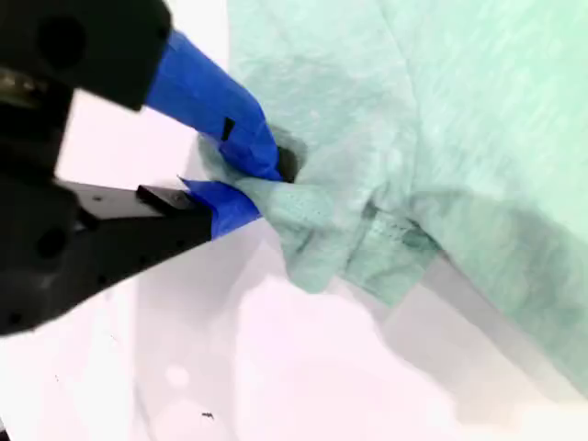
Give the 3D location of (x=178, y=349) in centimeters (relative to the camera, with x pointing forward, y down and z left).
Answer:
(12.0, 4.5, 4.1)

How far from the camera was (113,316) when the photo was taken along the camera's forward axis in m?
0.139

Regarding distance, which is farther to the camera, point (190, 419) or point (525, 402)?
point (190, 419)

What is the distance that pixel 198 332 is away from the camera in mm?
115

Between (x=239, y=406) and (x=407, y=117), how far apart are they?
0.091m

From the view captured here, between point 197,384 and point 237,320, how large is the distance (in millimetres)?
28

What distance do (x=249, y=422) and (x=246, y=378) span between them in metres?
0.012

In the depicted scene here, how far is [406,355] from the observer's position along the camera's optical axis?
0.258ft

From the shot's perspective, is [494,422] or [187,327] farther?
[187,327]

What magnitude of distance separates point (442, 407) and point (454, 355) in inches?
0.46

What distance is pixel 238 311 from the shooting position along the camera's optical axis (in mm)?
104

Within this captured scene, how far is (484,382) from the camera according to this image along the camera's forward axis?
7.1cm

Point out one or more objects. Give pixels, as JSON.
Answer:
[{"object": "t-shirt", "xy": [441, 110]}]

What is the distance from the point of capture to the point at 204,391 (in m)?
0.114

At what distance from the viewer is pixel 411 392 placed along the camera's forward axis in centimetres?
7.9

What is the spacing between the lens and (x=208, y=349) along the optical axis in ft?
0.370

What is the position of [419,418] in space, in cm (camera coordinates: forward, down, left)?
(7.8, 4.4, -2.0)
